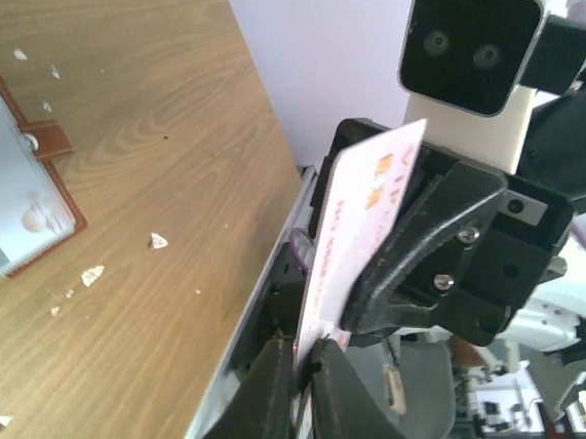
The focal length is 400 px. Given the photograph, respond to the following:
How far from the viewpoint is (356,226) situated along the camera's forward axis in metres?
0.09

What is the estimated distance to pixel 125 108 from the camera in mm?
312

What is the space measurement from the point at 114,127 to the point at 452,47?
24.6 centimetres

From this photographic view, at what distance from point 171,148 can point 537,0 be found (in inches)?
11.69

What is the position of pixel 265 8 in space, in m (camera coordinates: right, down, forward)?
(-0.038, -0.293, 0.557)

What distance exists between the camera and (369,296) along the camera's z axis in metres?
0.10

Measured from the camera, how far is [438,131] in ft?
0.55

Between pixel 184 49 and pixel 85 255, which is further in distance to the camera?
pixel 184 49

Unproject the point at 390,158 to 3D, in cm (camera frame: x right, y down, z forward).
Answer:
(2.1, -1.3, 8.6)

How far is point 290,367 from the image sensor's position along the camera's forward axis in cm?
7.9

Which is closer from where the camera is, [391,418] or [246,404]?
[246,404]

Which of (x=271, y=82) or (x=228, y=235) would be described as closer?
(x=228, y=235)

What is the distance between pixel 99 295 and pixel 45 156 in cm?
9.1

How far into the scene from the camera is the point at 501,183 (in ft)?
0.44

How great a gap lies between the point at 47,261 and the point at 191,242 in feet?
0.44

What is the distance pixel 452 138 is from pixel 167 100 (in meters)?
0.28

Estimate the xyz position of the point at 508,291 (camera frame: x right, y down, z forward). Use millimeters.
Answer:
(89, 30, 163)

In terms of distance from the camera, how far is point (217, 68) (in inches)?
18.06

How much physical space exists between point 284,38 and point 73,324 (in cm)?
47.9

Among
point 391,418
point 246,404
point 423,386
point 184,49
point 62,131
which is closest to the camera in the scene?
point 246,404

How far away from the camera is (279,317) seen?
42.9cm

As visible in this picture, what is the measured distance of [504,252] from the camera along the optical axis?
163 mm

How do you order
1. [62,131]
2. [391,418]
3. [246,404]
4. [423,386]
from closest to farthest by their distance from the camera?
[246,404] → [62,131] → [391,418] → [423,386]
